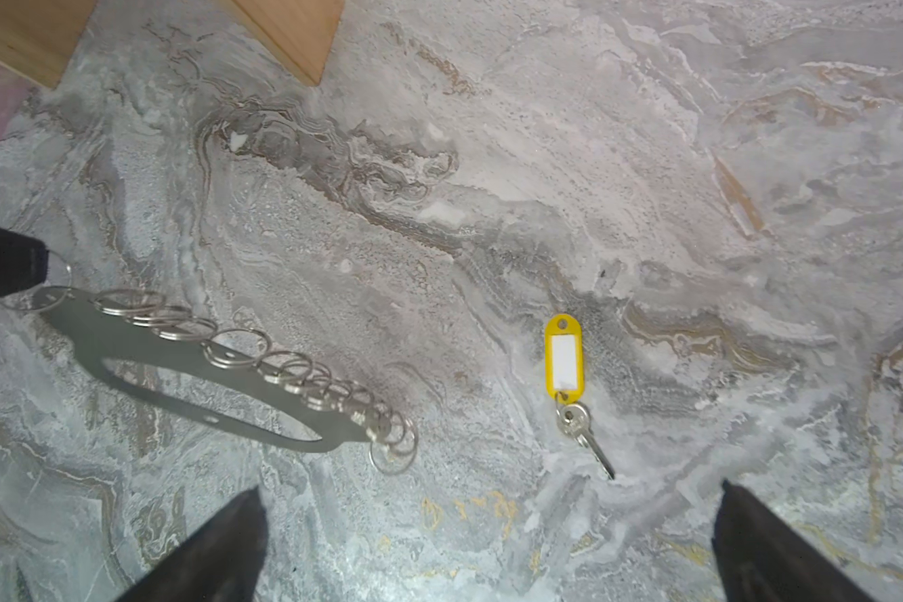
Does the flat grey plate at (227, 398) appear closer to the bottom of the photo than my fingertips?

No.

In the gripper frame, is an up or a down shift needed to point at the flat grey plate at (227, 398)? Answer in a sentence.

To aim directly at the flat grey plate at (227, 398), the end effector must shift, in its own frame, down.

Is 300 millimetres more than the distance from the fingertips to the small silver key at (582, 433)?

Yes.

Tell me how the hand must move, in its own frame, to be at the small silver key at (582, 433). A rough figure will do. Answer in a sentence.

The hand-frame displacement from the fingertips to the small silver key at (582, 433) is 2 inches right, 4 inches down and 5 inches forward.

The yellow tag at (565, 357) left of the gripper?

No.

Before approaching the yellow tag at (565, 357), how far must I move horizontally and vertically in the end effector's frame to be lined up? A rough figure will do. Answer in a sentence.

In the tool frame, pointing the fingers straight at the yellow tag at (565, 357) calls for a shift of 2 inches right and 3 inches down.

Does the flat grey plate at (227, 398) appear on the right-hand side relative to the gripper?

No.

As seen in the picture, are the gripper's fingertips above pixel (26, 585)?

Yes.

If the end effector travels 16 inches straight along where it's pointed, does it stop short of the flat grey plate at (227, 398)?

No.

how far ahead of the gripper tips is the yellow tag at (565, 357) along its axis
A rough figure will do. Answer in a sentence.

Projected onto the approach axis, the distance from the fingertips to the yellow tag at (565, 357) comes to 6 inches.

